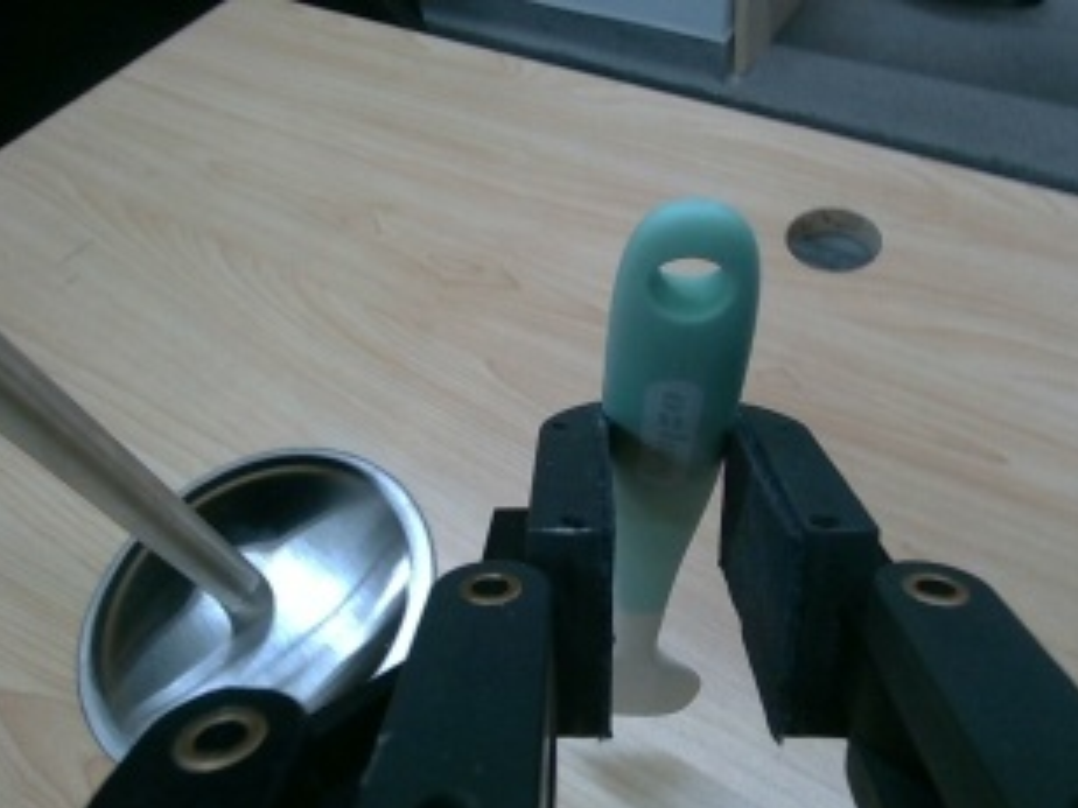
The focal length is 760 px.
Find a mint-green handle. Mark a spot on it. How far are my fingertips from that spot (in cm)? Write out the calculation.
Where the fingertips would meet: at (660, 463), depth ≈ 11.2 cm
Mint-green handle: at (680, 323), depth ≈ 9.0 cm
Ahead = object depth − fingertip depth = 9.0 − 11.2 = -2.2 cm
Right of the fingertips ≈ 0.1 cm
Down from the fingertips ≈ -1.8 cm
Total distance = √(ahead² + right² + down²) = √((-2.2)² + 0.1² + (-1.8)²) = 2.8 cm
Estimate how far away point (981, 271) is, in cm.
38.2
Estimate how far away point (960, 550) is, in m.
0.301
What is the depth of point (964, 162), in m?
1.368
